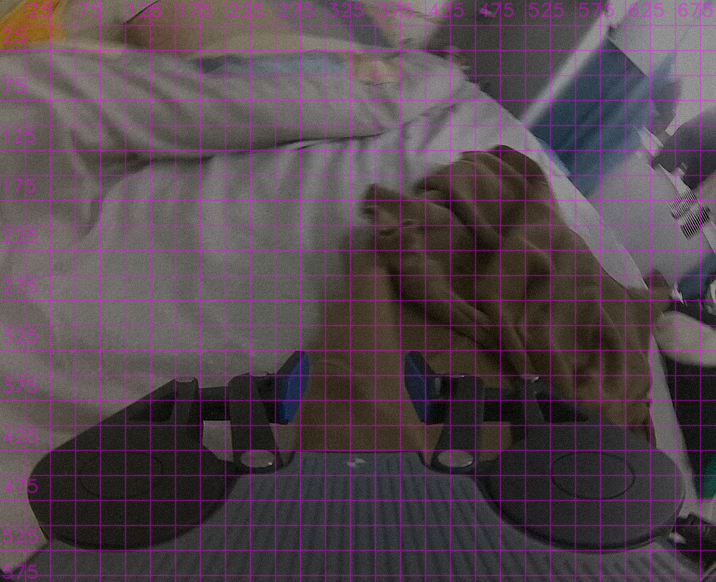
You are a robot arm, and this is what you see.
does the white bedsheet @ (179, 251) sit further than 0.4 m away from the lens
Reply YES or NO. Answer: NO
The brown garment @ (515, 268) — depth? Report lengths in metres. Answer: It's 0.316 m away.
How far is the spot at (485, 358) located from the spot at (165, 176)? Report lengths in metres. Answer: Around 0.375 m.
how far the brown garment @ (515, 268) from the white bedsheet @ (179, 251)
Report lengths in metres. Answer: About 0.316 m, straight-line.
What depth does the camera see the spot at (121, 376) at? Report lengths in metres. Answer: About 0.186 m from the camera.
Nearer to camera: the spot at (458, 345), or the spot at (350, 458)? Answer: The spot at (350, 458) is the nearer one.
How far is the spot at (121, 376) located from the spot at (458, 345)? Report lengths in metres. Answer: Straight line: 0.295 m.
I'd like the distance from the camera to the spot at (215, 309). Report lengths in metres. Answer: That's 0.244 m.
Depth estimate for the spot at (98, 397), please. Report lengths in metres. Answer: Depth: 0.170 m.
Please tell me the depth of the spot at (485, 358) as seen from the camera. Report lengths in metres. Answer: The depth is 0.320 m.
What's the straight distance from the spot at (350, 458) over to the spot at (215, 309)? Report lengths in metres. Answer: Close to 0.212 m.
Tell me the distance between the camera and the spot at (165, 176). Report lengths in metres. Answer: The spot at (165, 176) sits about 0.287 m away.
